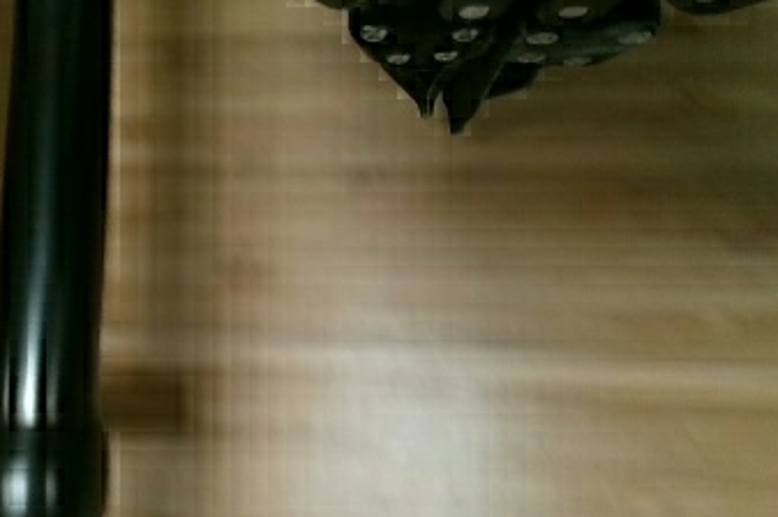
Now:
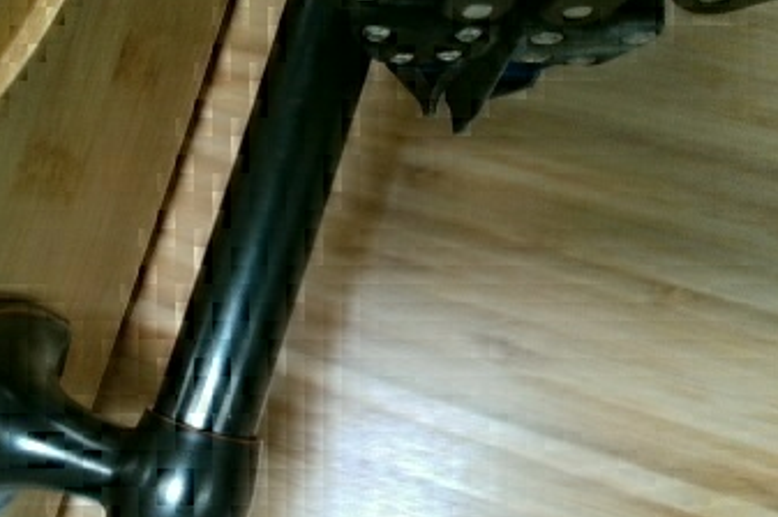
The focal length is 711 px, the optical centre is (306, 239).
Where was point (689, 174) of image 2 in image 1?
[371, 66]
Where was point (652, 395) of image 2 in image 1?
[378, 273]
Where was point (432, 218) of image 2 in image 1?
[162, 166]
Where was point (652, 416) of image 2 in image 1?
[382, 291]
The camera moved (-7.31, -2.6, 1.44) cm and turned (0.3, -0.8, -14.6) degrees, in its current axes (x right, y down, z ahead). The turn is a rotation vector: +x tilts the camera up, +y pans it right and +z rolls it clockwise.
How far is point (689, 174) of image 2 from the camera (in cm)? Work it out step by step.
Same point in image 1: (371, 66)
Lens distortion: small
Corrected for the turn = (371, 66) rotated by (-0.3, 0.8, 14.6) degrees = (422, 93)
Shift in x = 422 - 689 = -267 px
Pixels from centre = 422 - 306 = 116 px
Depth = (focal length × move right - pixels from centre × move ahead) / shift = (711 × (-7.31) - 116 × 1.44) / (-267) = (-5197.41 - 167.04) / (-267) = -5364.45 / (-267) = 20.1 cm
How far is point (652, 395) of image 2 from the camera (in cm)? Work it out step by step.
Same point in image 1: (378, 273)
Lens distortion: small
Corrected for the turn = (378, 273) rotated by (-0.3, 0.8, 14.6) degrees = (377, 295)
Shift in x = 377 - 652 = -275 px
Pixels from centre = 377 - 306 = 71 px
Depth = (focal length × move right - pixels from centre × move ahead) / shift = (711 × (-7.31) - 71 × 1.44) / (-275) = (-5197.41 - 102.24) / (-275) = -5299.65 / (-275) = 19.3 cm
